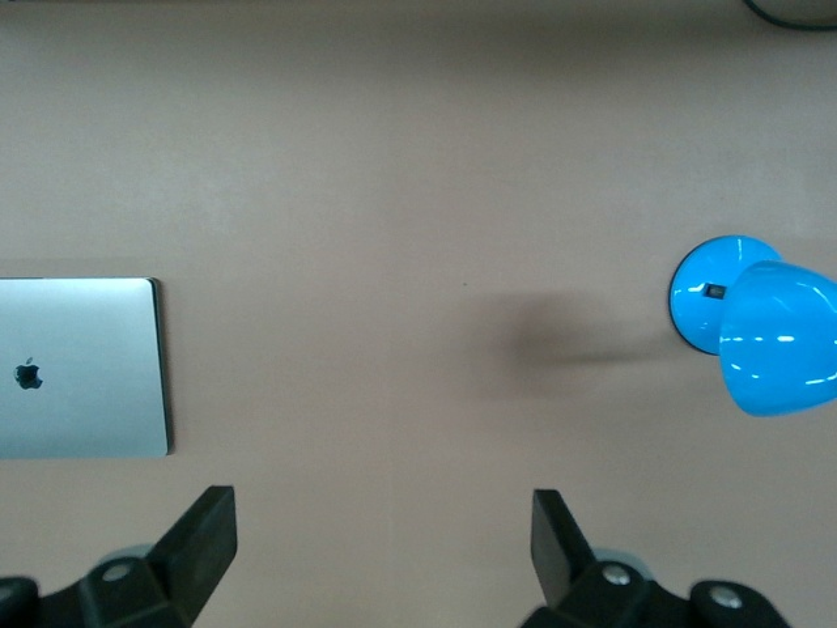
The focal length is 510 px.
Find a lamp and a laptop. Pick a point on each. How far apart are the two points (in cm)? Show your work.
Lamp: pixel (753, 310), depth ≈ 35.5 cm
Laptop: pixel (83, 386), depth ≈ 58.0 cm
Gap in the image plane ≈ 63.2 cm
Depth gap = 58.0 - 35.5 = 22.5 cm
Total distance = √(gap in the image plane² + depth gap²) = √(63.2² + 22.5²) = 67.1 cm
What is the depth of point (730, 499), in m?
0.628
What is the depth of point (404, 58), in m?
0.551
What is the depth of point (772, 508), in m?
0.631
